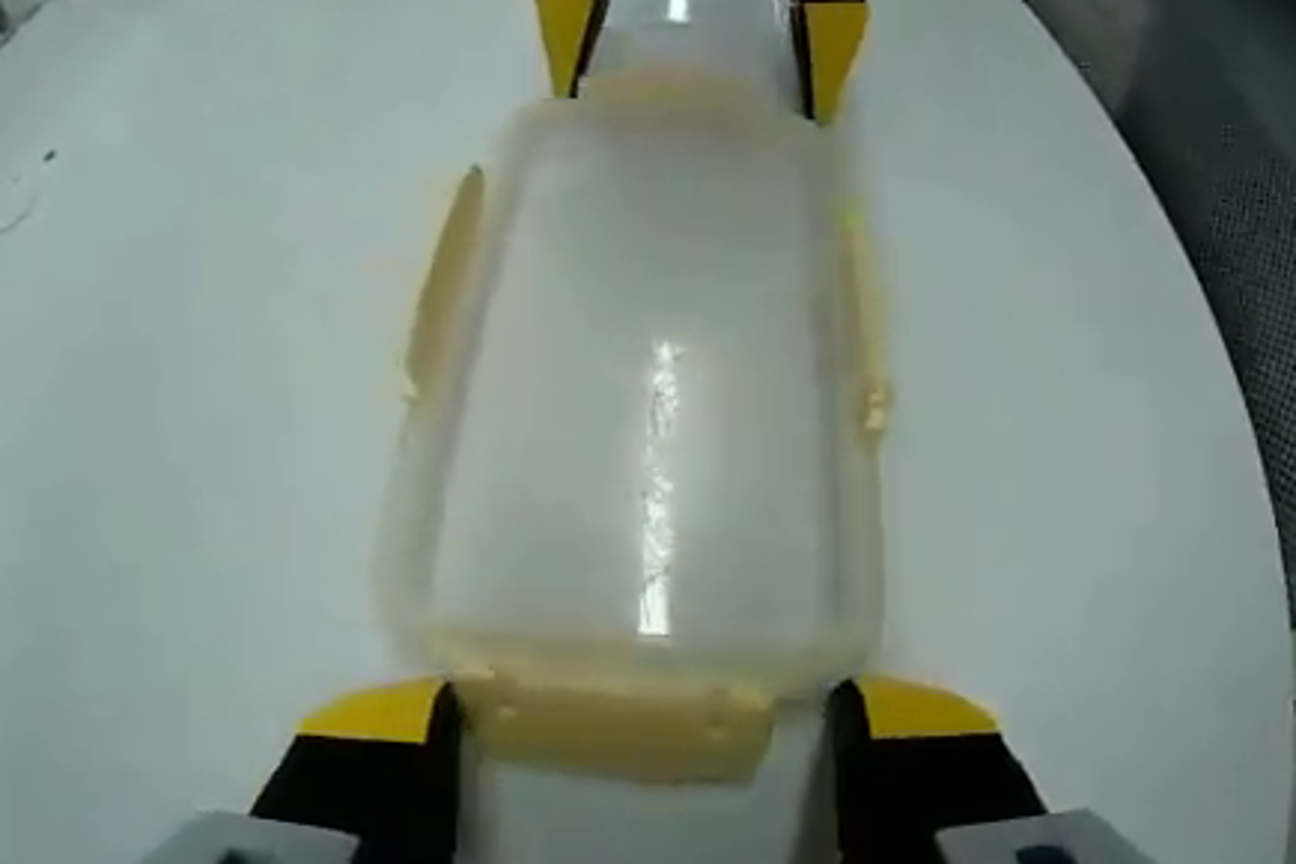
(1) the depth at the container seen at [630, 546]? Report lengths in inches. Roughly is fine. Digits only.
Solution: 5
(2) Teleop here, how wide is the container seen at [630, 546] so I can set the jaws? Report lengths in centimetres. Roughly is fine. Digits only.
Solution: 12
